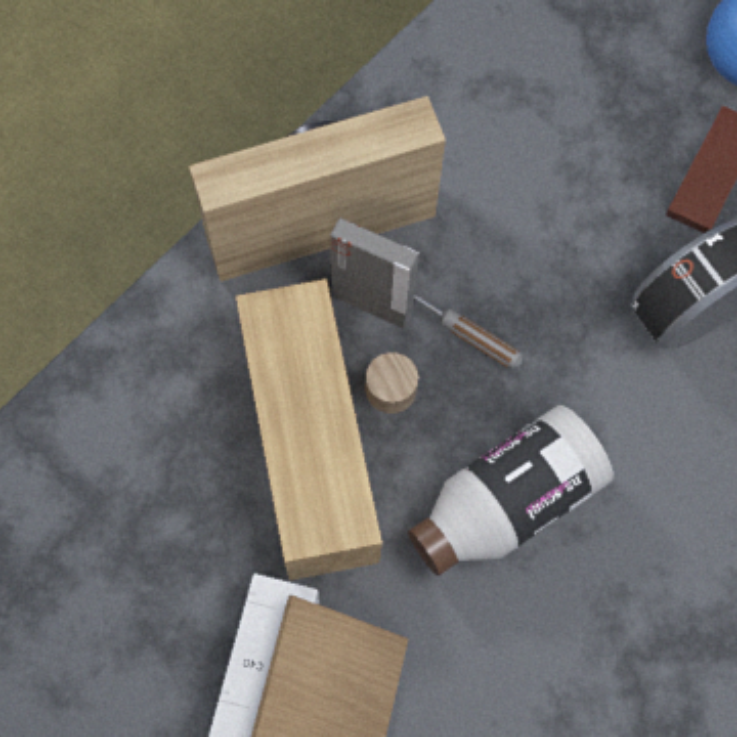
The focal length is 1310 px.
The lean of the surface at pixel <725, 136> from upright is 90 deg.
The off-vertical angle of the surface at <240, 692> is 90 deg.
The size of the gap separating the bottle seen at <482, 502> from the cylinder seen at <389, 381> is 5 centimeters.
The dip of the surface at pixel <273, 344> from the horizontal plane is 0 deg.
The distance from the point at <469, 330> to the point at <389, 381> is 6 centimeters.
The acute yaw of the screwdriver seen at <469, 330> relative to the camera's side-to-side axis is 35 deg.
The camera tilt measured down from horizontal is 70 deg.
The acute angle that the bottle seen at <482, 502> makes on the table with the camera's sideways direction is 35 deg.
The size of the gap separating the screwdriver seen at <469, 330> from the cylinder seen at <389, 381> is 3 centimeters.
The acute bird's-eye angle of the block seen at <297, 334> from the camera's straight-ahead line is 14 deg.
